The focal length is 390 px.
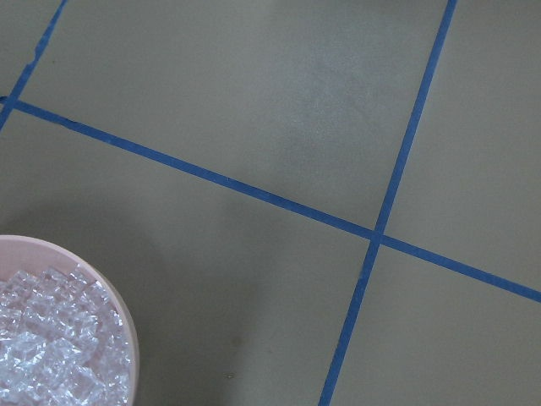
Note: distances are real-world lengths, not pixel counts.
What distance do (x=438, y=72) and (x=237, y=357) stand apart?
36.4cm

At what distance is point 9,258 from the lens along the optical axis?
0.324m

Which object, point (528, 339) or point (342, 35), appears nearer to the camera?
point (528, 339)

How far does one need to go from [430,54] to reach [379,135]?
0.115 m

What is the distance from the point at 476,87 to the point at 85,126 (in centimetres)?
41.9

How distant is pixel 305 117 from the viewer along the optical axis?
1.355 ft

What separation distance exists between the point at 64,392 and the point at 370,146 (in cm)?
35.6

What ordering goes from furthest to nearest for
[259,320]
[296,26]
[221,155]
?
[296,26]
[221,155]
[259,320]

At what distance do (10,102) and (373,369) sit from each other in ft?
1.481

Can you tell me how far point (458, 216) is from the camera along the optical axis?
1.309ft

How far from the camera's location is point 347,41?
0.432 metres

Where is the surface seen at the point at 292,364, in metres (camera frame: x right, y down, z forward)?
(0.019, 0.153, 0.366)

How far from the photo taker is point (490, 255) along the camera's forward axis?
1.288 ft

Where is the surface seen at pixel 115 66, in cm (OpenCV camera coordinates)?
(-16.6, -14.4, 41.6)

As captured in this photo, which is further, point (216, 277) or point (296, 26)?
point (296, 26)

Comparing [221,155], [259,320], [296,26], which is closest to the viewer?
[259,320]

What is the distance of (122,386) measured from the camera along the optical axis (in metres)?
0.312

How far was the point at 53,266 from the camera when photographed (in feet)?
1.110

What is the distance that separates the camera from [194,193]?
393mm

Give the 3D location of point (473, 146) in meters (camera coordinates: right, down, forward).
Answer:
(0.214, -0.058, 0.414)

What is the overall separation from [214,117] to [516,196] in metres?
0.325

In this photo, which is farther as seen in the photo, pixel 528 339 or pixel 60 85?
pixel 60 85

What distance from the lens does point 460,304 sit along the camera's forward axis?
382 mm
